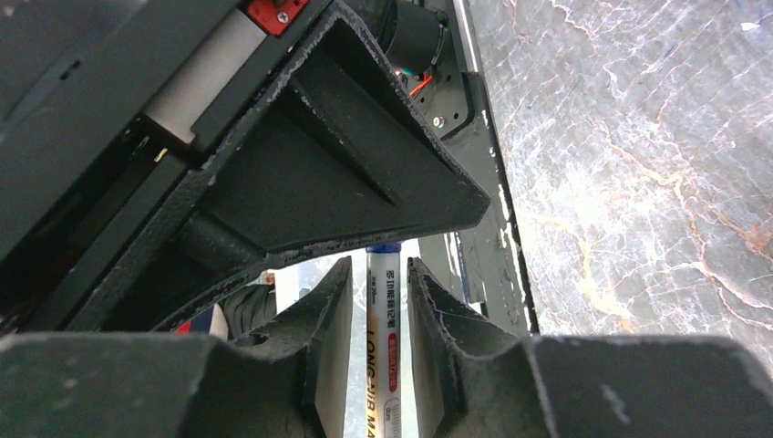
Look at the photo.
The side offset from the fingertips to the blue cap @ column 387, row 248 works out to 0.3 centimetres to the right.
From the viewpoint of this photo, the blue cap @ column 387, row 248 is 12.3 centimetres away.
